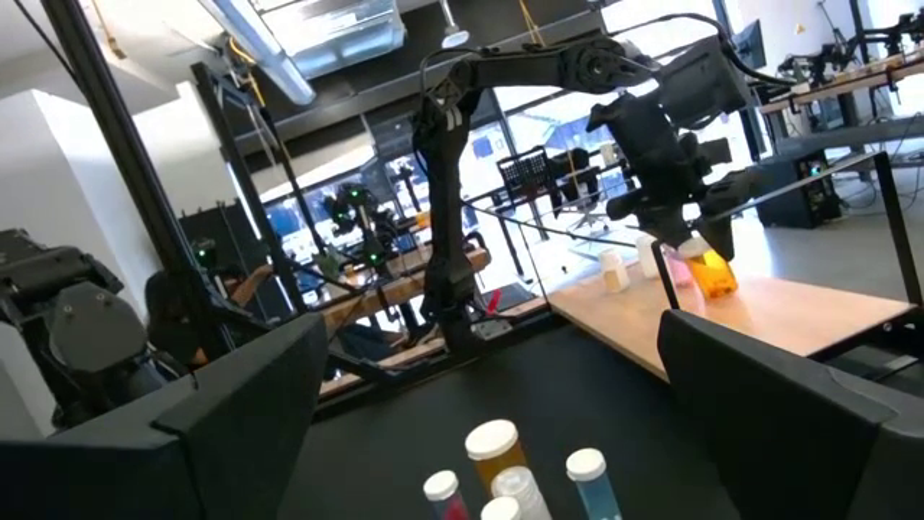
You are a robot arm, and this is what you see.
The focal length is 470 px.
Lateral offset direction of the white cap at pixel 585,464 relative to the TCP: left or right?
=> Confirmed: right.
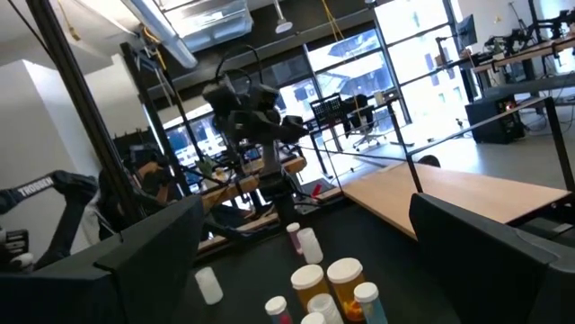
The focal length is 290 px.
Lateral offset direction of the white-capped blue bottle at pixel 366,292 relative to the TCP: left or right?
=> Confirmed: right.
